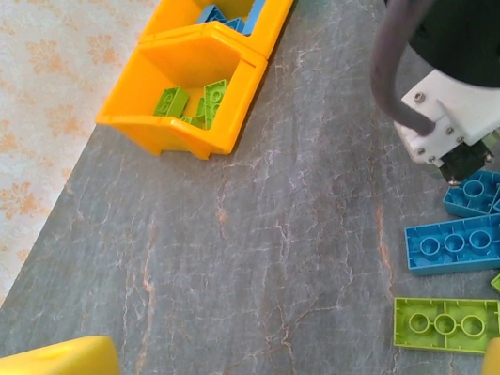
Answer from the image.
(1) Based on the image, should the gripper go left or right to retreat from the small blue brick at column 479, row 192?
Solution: left
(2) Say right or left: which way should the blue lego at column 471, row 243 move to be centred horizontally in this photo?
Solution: left
